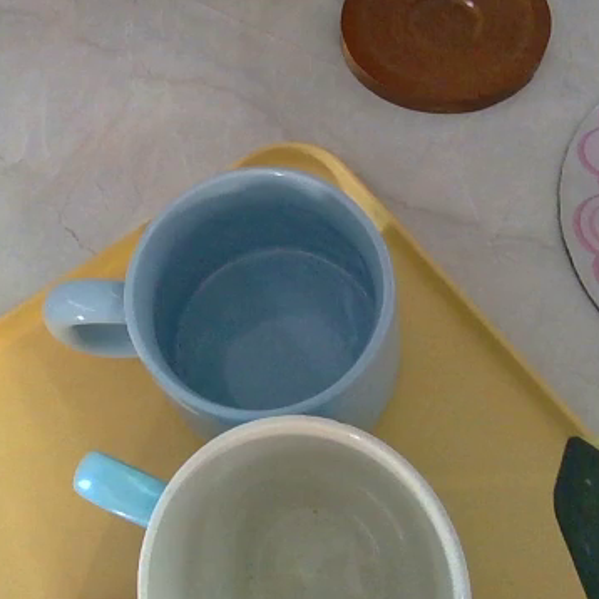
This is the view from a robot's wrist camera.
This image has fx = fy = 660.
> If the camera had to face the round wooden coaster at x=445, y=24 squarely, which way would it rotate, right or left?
right
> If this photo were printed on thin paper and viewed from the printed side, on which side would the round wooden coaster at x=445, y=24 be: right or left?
right
